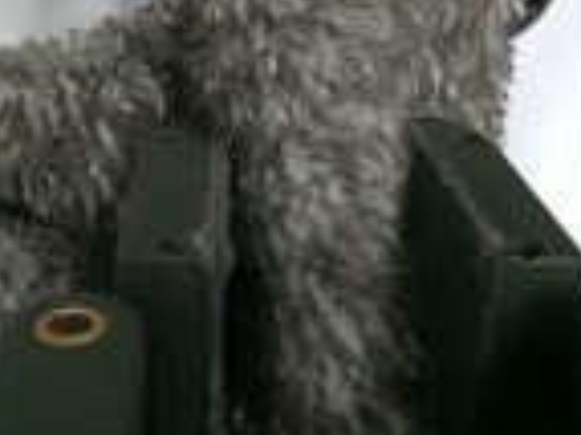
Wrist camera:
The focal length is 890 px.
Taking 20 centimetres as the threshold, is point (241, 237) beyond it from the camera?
no
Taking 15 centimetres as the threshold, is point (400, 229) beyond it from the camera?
no
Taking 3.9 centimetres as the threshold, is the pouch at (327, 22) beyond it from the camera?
yes
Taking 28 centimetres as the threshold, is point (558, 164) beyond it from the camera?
no
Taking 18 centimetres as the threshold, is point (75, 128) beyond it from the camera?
no
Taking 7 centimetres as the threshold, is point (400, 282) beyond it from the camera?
yes
